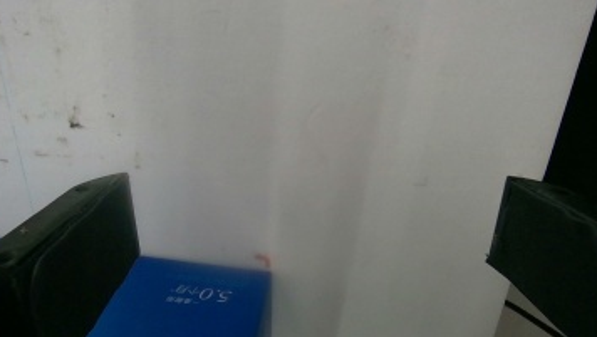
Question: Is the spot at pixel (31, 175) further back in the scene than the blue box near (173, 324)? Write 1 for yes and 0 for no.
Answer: 1

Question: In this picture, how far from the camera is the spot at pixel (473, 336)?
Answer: 0.232 m

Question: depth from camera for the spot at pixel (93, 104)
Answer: 0.197 m

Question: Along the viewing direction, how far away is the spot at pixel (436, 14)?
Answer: 0.173 m

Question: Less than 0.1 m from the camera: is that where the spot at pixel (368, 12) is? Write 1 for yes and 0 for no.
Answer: 0

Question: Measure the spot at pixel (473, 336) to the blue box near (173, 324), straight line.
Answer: 0.182 m

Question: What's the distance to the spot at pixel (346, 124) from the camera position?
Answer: 0.193 m

